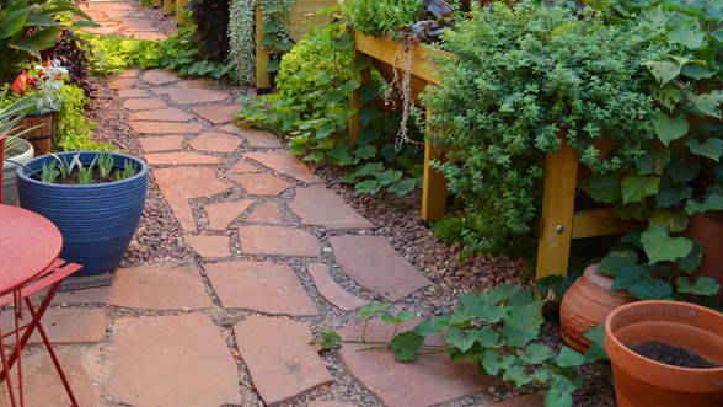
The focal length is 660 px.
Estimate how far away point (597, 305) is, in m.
2.164
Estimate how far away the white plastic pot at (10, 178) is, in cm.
289.5
